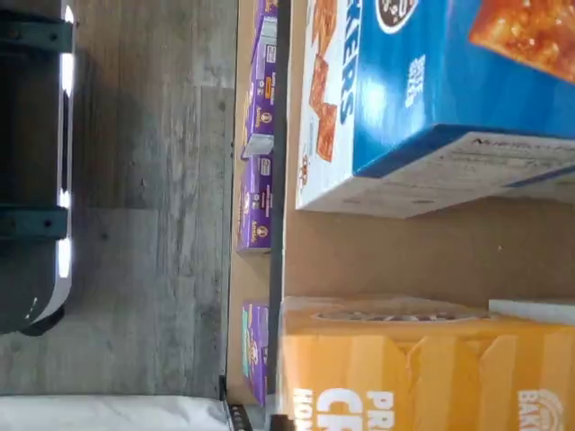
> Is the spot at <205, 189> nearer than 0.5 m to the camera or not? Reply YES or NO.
NO.
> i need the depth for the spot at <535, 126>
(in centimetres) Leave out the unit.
13.6
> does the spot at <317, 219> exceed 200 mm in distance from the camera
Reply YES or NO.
YES.
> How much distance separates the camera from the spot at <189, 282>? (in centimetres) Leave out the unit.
104.3
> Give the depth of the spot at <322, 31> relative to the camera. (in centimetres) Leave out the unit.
29.3
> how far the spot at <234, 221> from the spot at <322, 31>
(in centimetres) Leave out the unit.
72.6
